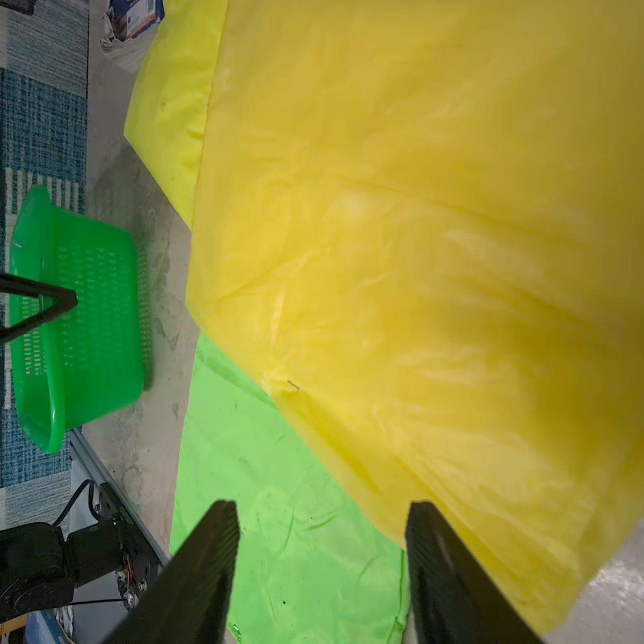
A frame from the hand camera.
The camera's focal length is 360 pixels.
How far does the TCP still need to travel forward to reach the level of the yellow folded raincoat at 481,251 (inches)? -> 2.4 inches
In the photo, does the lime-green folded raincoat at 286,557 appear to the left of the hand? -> Yep
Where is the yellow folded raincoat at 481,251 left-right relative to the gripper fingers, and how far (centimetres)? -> Right by 5.5 centimetres
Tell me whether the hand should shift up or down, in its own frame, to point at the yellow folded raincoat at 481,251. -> Up
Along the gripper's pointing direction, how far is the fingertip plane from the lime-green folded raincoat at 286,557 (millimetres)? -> 87 millimetres
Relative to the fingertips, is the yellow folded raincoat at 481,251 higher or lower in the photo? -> Higher
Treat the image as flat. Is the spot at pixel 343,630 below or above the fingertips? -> Below
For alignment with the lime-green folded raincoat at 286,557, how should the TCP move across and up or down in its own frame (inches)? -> Left by 1.0 inches, down by 5.9 inches
